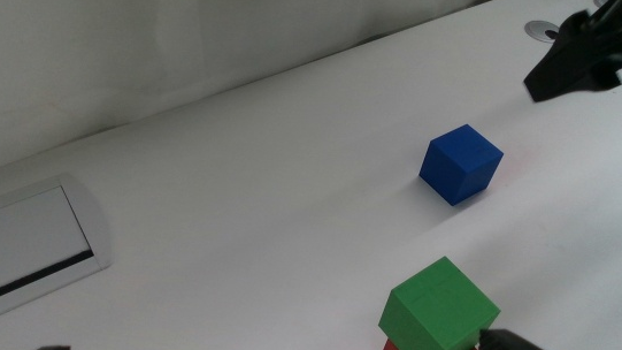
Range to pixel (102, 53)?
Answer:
48 cm.
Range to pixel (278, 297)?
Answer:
42 cm.
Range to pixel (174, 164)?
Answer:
51 cm.
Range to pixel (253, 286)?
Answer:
42 cm.
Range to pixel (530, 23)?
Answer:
69 cm.
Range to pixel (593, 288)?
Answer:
43 cm.
